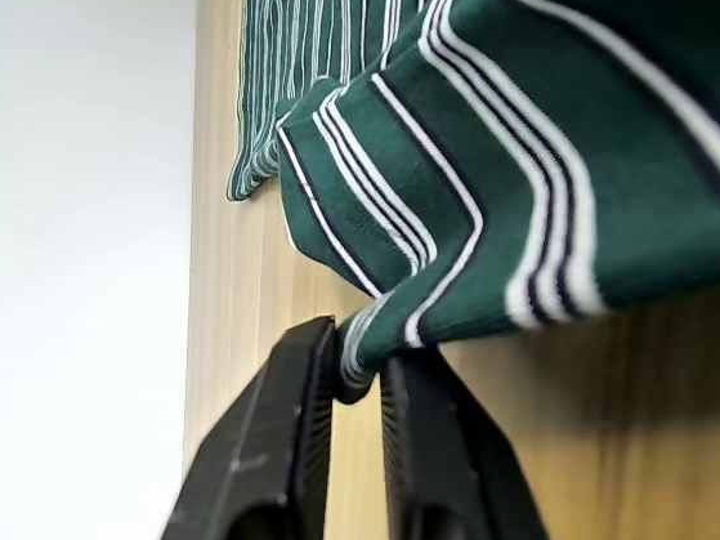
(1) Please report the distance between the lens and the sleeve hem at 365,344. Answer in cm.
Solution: The sleeve hem at 365,344 sits 7.9 centimetres from the camera.
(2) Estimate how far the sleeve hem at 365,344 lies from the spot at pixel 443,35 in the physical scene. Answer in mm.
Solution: The estimated distance from the sleeve hem at 365,344 to the spot at pixel 443,35 is 66 millimetres.
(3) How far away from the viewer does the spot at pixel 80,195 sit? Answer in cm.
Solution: Seen from the camera, the spot at pixel 80,195 lies at a depth of 55.8 centimetres.
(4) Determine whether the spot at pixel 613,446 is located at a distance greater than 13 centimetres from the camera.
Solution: nope
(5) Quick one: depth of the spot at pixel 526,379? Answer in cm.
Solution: In this image, the depth of the spot at pixel 526,379 is roughly 9.5 centimetres.
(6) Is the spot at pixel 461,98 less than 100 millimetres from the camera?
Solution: yep
